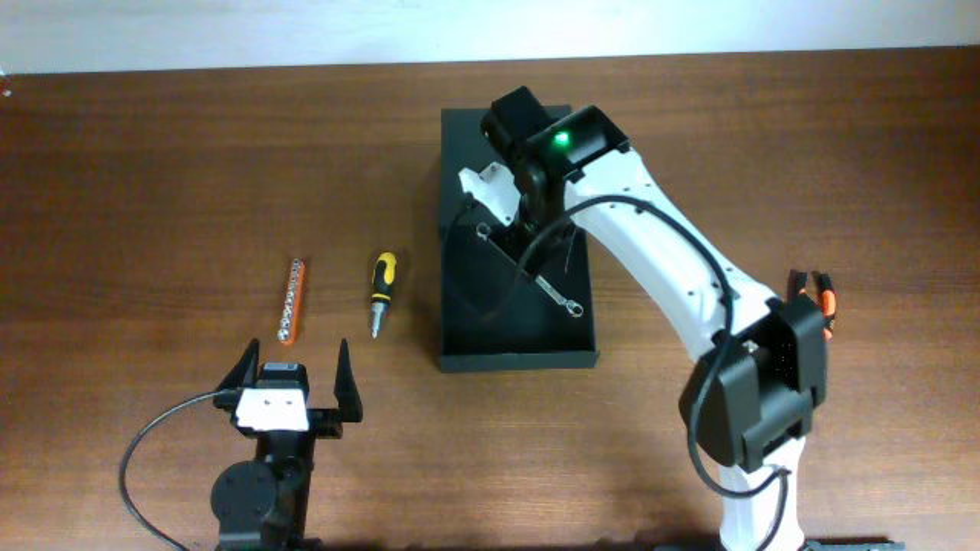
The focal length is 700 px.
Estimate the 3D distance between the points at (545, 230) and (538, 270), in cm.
5.1
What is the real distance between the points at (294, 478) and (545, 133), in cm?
40.5
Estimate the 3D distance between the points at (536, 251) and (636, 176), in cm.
20.1
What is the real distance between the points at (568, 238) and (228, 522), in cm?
42.1
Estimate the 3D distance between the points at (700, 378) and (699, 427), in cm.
7.2
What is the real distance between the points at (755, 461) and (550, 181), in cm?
26.9
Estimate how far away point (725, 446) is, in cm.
51.4
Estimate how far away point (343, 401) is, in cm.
72.6
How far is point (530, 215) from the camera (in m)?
0.694
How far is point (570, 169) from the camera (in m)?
0.557
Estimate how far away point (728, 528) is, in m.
0.669
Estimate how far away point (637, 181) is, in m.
0.547
